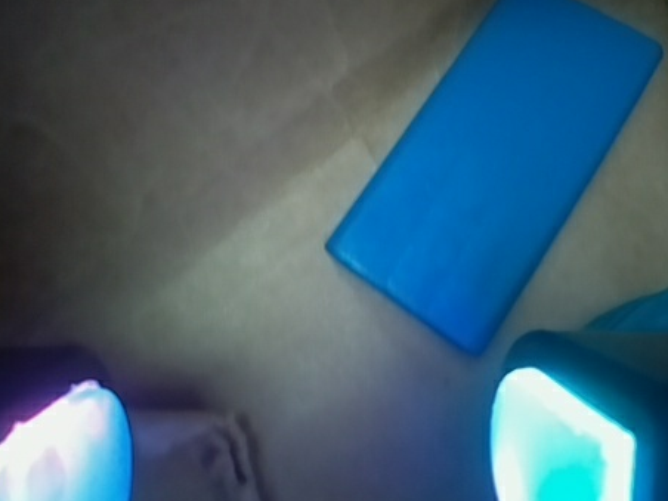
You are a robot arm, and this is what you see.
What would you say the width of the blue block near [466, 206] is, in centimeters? 2.9 centimeters.
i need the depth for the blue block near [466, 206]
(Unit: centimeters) 7.8 centimeters.
